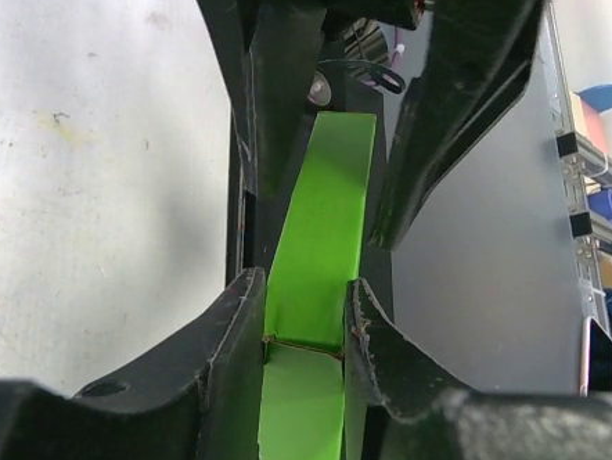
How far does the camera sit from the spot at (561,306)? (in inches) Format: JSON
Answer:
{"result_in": 24.9}
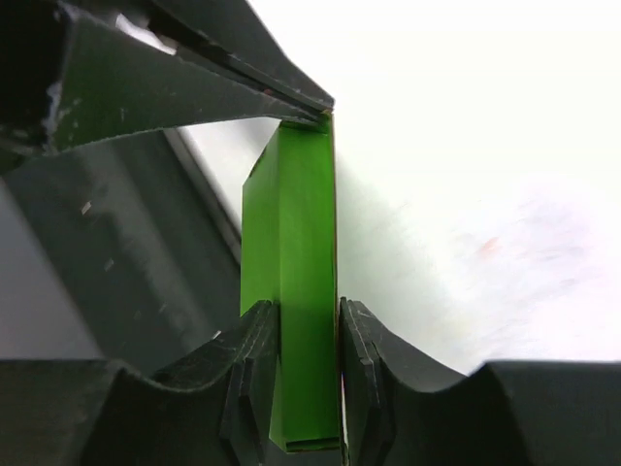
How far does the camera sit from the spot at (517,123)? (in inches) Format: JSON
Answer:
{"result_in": 8.3}
